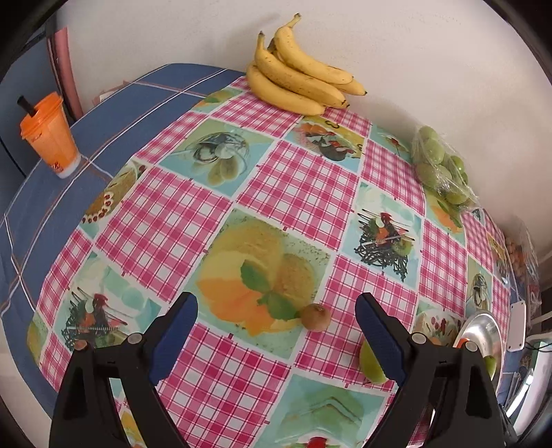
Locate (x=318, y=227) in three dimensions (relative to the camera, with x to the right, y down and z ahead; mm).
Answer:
(48, -10, 228)

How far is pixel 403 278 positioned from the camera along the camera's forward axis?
0.719 ft

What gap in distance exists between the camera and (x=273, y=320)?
18.0cm

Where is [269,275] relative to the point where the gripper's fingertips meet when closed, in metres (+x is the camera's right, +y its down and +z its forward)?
(-0.005, 0.002, 0.067)

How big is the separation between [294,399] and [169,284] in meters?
0.156

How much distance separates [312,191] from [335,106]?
0.570ft

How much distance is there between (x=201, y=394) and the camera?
5.44 inches

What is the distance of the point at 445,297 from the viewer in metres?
0.218

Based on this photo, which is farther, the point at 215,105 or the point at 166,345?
the point at 215,105

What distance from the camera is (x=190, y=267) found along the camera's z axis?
188mm

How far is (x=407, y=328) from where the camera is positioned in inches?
7.63

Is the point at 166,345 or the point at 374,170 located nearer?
the point at 166,345

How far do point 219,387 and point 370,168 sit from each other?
33.5 centimetres

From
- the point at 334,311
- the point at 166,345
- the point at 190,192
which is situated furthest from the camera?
the point at 190,192

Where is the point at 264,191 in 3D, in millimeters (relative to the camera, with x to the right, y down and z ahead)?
(-12, -52, 238)

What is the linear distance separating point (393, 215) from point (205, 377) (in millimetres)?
289

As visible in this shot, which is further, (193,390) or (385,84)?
(385,84)

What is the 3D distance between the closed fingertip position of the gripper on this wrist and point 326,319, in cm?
6.7

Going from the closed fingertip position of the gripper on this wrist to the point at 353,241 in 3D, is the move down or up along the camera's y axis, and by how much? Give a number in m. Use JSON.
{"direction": "up", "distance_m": 0.030}

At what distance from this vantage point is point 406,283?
0.713 ft

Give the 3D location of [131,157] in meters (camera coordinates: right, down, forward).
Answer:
(-0.199, -0.110, 0.230)

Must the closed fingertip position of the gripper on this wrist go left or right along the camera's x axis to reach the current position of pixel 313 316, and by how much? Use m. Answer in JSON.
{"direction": "right", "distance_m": 0.032}

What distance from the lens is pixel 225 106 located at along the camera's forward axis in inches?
11.87

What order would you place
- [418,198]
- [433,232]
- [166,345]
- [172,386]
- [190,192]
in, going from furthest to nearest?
[418,198]
[433,232]
[190,192]
[172,386]
[166,345]

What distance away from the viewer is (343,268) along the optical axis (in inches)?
8.39

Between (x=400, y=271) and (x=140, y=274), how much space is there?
0.943ft

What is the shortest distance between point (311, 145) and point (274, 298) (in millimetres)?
219
